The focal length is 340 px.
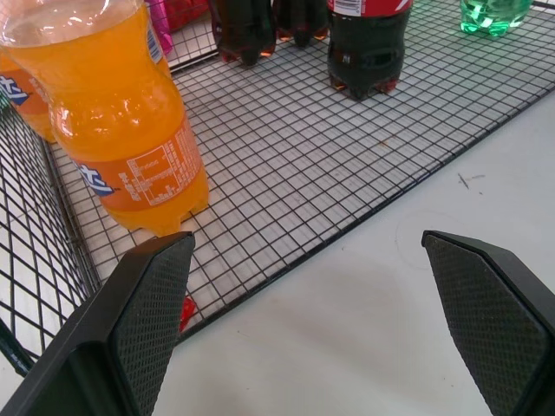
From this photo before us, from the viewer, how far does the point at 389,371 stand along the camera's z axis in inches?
5.72

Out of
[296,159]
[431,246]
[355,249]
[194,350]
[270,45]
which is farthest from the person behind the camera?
[270,45]

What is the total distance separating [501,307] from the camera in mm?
69

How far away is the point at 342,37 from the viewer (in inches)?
9.85

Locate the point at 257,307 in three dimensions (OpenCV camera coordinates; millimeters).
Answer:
(-10, 50, 174)

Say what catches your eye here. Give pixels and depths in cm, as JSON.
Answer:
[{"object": "orange-drink bottle", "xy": [122, 122], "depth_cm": 15.5}]

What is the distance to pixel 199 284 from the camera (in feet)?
0.61

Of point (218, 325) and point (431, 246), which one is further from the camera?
point (218, 325)

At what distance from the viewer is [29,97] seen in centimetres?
25.9

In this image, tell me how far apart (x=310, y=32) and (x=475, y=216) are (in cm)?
24.9

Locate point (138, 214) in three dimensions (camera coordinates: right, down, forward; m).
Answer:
(-0.078, 0.003, 0.193)

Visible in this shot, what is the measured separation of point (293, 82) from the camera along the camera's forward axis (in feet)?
1.03

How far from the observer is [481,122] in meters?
0.25

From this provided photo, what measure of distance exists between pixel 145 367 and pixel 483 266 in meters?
0.07

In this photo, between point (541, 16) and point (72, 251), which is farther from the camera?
point (541, 16)

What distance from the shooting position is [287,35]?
350 millimetres

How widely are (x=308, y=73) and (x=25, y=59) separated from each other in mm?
239

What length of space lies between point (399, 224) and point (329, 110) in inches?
4.92
